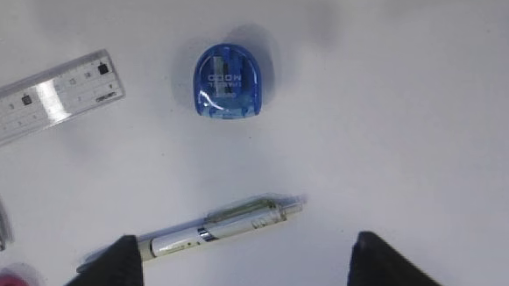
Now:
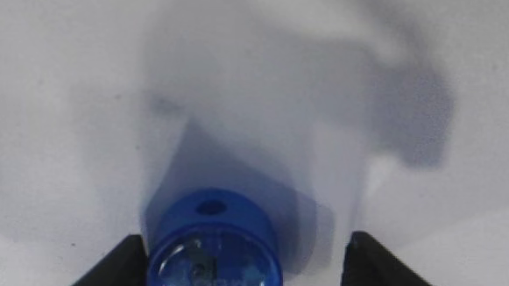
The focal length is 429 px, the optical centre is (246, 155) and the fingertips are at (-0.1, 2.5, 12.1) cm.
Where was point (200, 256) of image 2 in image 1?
[219, 62]
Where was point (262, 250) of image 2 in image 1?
[249, 64]
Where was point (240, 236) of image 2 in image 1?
[238, 52]
